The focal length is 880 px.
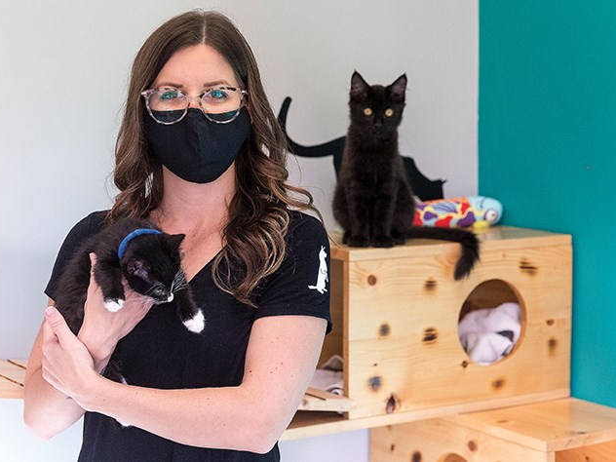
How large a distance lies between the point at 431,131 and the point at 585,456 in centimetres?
93

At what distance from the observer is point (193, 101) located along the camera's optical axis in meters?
1.34

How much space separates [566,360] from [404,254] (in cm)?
58

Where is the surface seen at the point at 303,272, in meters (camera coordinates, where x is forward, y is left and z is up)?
(1.31, 0.01, -0.06)

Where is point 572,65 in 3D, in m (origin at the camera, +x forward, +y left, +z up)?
(2.21, -0.66, 0.41)

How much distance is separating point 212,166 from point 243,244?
14 cm

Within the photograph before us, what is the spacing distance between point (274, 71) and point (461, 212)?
0.61 meters

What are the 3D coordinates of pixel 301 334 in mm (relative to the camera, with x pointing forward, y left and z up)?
(1269, 9, -150)

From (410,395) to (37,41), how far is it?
114cm

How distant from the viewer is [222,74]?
52.9 inches

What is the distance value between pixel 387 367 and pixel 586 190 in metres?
0.69

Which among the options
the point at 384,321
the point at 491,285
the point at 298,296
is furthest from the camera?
the point at 491,285

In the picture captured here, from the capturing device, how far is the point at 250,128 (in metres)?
1.40

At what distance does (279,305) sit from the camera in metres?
1.28

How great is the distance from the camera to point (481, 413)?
208cm

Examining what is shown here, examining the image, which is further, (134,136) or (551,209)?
(551,209)

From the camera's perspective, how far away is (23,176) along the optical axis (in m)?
1.92

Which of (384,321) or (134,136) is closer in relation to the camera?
(134,136)

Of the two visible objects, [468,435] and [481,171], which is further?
[481,171]

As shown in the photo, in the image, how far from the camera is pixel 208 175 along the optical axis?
138 centimetres

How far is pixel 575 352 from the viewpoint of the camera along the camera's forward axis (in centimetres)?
224

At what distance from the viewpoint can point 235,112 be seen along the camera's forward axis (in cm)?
136

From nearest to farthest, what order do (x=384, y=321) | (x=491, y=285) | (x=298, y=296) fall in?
(x=298, y=296) → (x=384, y=321) → (x=491, y=285)
